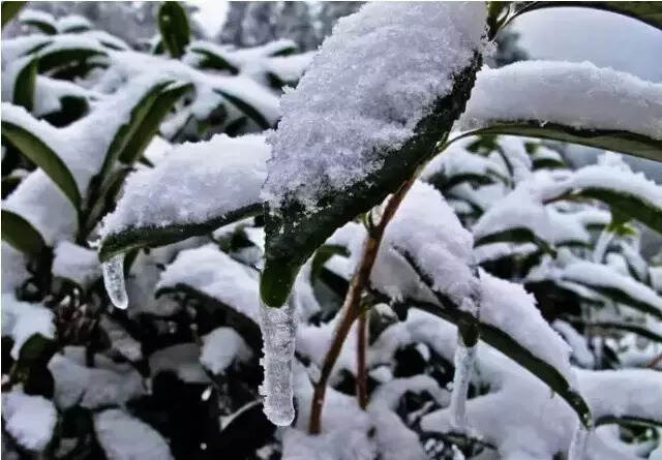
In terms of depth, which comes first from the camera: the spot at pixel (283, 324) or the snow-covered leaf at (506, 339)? the spot at pixel (283, 324)
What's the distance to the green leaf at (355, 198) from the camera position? 32.8 cm
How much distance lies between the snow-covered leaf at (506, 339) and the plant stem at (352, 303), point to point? 6.8 cm
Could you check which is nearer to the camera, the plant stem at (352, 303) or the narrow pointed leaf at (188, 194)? the narrow pointed leaf
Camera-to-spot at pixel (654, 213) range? 52.0 cm
